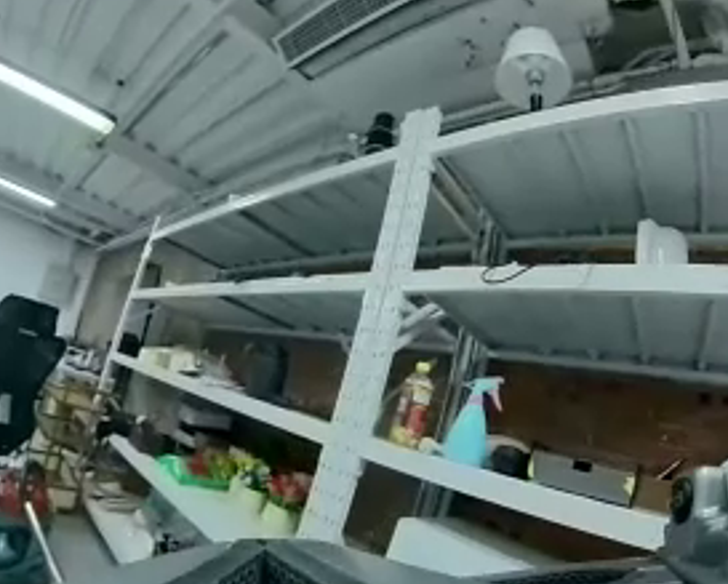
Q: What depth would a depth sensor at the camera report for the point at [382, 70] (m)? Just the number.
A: 1.84
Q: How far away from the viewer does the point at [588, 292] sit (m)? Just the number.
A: 0.80
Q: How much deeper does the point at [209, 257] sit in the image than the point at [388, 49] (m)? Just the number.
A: 0.99
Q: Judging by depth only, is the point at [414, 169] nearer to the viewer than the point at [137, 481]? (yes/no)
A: yes
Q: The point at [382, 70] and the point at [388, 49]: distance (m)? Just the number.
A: 0.13
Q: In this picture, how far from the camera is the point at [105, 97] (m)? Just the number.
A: 2.63
